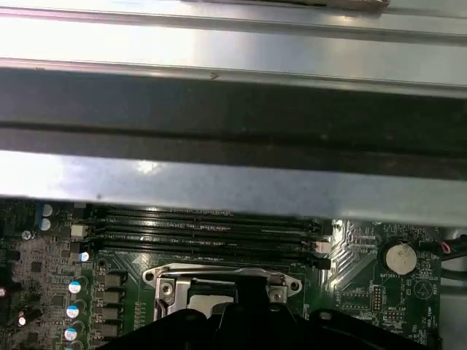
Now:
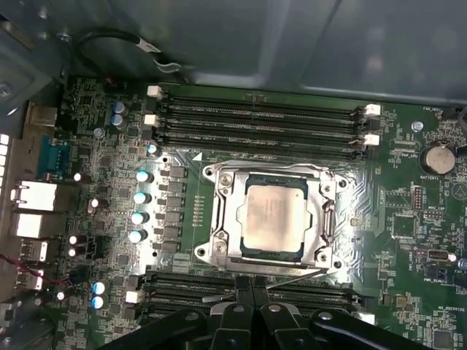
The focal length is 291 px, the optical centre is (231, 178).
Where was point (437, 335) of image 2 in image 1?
out of view
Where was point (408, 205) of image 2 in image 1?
[367, 306]
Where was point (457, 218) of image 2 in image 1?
[420, 319]
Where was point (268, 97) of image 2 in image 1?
hidden
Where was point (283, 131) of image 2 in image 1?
[228, 233]
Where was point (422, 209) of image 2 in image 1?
[382, 310]
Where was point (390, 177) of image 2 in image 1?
[347, 277]
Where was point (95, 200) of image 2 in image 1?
[22, 318]
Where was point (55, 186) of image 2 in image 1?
out of view
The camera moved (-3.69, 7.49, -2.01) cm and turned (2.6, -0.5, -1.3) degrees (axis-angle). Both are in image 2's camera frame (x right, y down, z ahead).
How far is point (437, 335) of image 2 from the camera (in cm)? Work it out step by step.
Match in image 1: out of view, so can't triangulate
Estimated depth ≈ 19.4 cm
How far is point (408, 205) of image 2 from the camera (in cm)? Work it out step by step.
Match in image 1: (367, 306)
Lens distortion: small
With the camera's turn undone = (367, 306) rotated by (-2.6, 0.5, 1.3) degrees = (370, 326)
Parallax in y = 326 − 205 = 121 px
Pixels from centre = 326 − 178 = 148 px
Depth = (focal length × move down − pixels from centre × move ahead) / parallax = (291 × 7.49 − 148 × (-2.01)) / 121 = (2179.59 − (-297.48)) / 121 = 2477.07 / 121 = 20.5 cm
